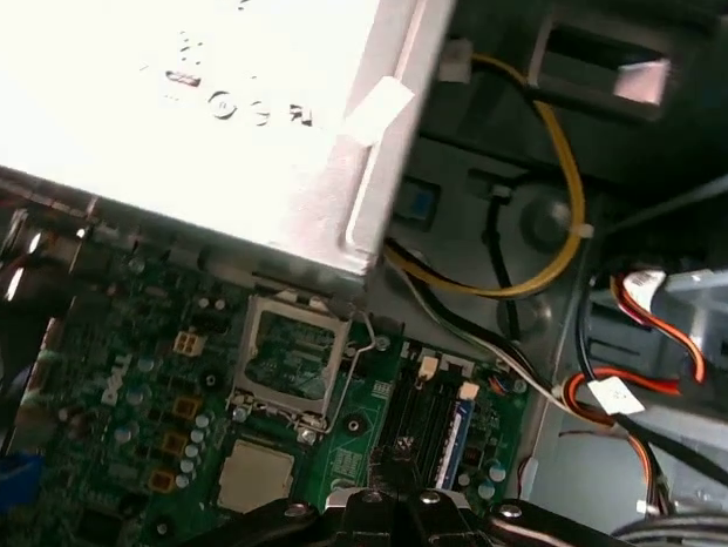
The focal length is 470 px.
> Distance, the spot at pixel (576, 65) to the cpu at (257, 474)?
20.9 cm
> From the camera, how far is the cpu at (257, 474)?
22.0 cm
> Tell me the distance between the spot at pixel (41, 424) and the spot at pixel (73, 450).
2.0 cm
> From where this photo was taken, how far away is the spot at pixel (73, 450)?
22.7 cm
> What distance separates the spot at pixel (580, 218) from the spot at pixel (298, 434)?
16.1 cm
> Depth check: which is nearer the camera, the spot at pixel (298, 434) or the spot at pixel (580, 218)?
The spot at pixel (580, 218)
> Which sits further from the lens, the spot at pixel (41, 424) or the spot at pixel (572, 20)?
The spot at pixel (41, 424)
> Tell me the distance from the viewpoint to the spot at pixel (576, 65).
11.1 cm
